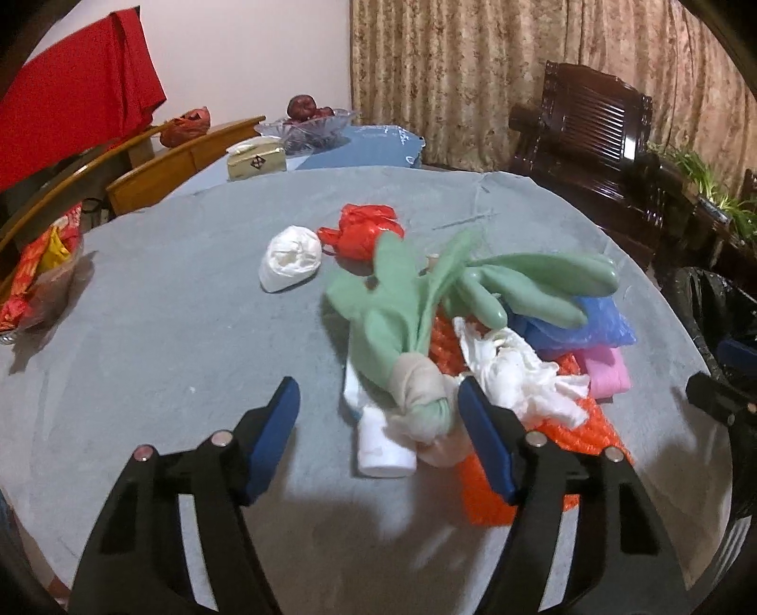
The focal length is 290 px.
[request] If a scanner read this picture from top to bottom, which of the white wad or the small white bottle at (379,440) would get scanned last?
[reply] the small white bottle
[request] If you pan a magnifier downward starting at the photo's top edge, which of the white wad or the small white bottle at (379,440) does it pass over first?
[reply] the white wad
